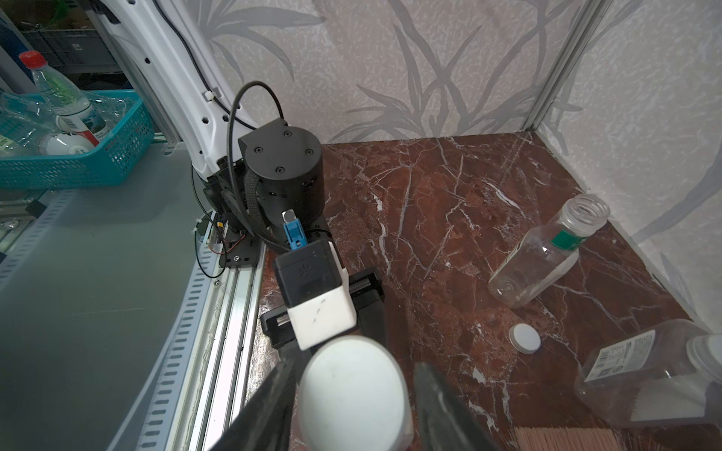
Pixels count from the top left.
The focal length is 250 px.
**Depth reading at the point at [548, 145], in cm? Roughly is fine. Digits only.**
69

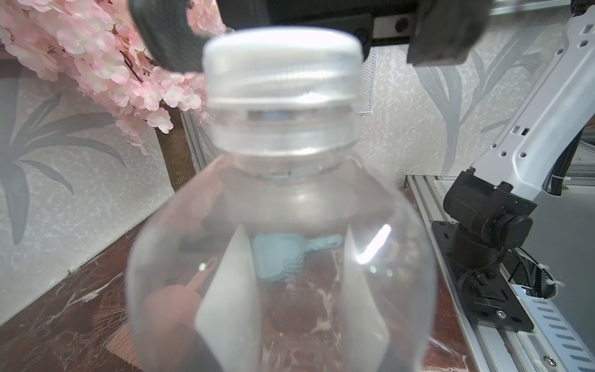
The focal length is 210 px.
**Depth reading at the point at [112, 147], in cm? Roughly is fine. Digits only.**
54

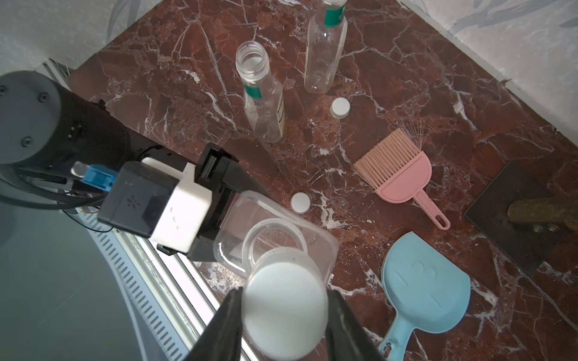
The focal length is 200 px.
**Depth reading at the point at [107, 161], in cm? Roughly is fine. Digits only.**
16

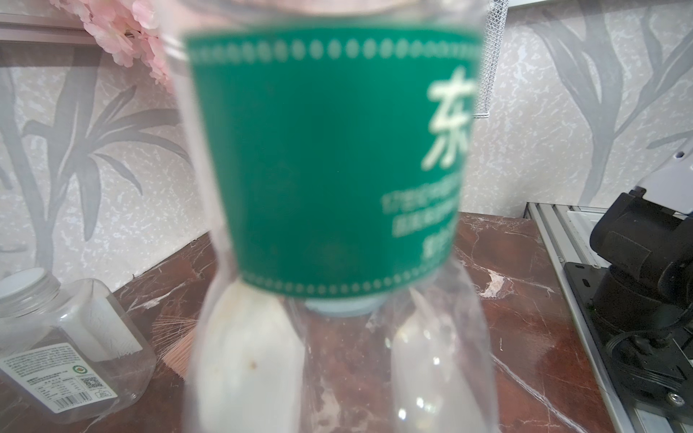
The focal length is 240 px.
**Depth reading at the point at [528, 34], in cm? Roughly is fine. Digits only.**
44

